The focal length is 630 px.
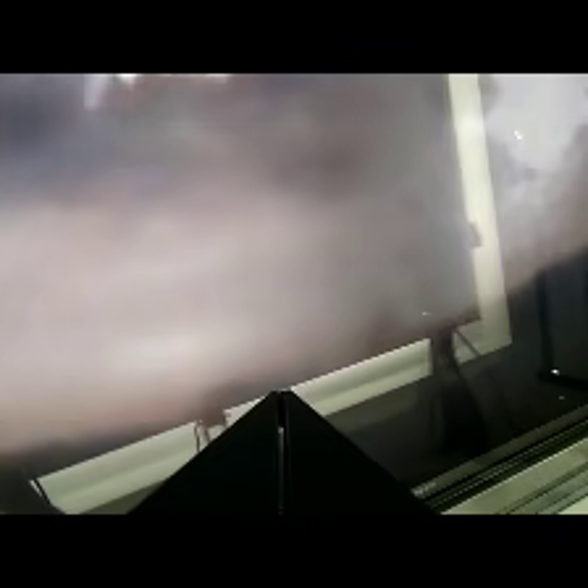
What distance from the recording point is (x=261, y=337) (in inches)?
16.40

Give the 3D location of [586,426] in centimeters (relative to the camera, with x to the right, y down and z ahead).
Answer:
(27.3, 10.7, 55.0)

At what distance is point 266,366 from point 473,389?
0.184 meters

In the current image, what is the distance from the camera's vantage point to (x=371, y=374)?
457 millimetres

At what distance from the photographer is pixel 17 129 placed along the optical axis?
0.341 meters

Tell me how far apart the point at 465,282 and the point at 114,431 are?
0.920ft

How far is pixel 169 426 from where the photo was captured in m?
0.397

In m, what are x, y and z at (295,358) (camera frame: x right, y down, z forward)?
(0.014, 0.037, 0.429)

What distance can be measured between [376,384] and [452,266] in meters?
0.107

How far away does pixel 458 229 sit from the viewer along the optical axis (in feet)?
1.558

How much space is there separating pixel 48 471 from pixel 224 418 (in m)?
0.111

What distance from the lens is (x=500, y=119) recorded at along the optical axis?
481 millimetres

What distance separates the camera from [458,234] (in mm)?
475

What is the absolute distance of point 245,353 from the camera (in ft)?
1.355

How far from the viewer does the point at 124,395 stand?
0.383 metres

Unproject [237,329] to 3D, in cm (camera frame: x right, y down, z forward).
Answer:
(-2.4, 1.6, 40.9)

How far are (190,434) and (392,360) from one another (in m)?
0.158

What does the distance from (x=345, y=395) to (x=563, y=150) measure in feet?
0.886
